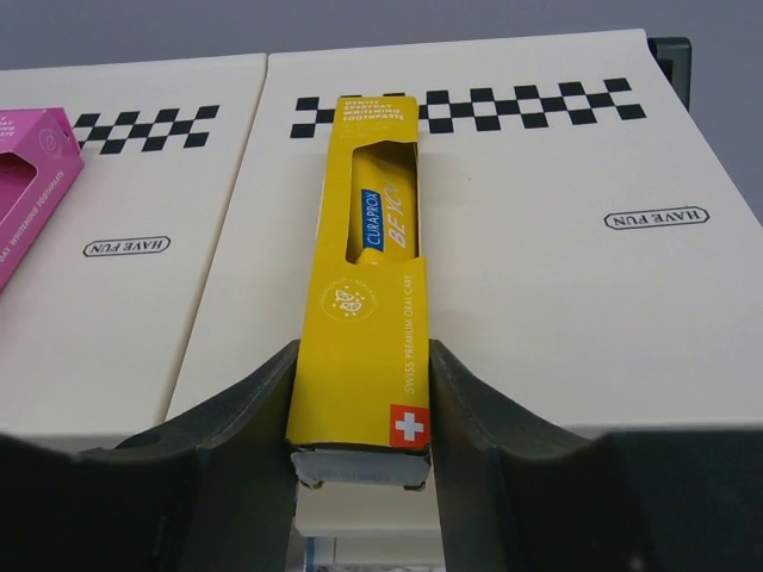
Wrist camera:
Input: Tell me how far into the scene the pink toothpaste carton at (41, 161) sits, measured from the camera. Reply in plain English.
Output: Looking through the camera, the pink toothpaste carton at (41, 161) is about 21.9 cm away.
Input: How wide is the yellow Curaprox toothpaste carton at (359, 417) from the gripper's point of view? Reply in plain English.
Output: The width across the yellow Curaprox toothpaste carton at (359, 417) works out to 3.5 cm.
